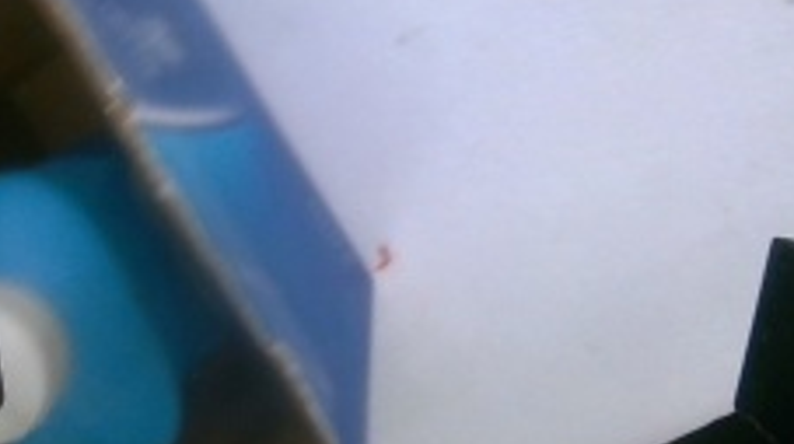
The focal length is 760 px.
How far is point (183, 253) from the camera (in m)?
0.213
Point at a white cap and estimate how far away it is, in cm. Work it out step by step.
Position in the image: (26, 323)
Opposite edges: (20, 437), (29, 294)
Apparent size = √((29 - 20)² + (437 - 294)²) = 143 px
Actual size ≈ 2.9 cm
Distance = focal length × actual size / apparent size = 760 × 2.9 / 143 = 15.4 cm
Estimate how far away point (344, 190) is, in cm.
32.9
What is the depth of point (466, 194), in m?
0.325
